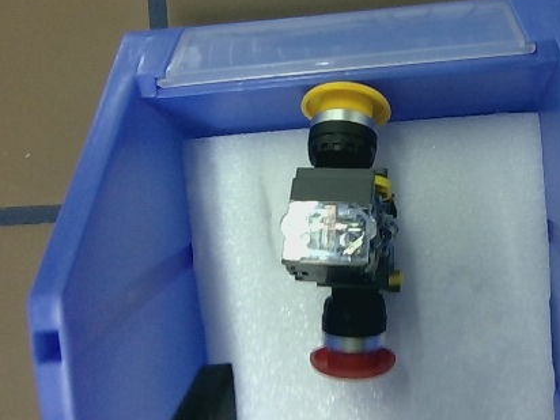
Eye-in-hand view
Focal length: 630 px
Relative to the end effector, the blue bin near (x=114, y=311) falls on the left.
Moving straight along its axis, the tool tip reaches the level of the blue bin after 7.8 cm.
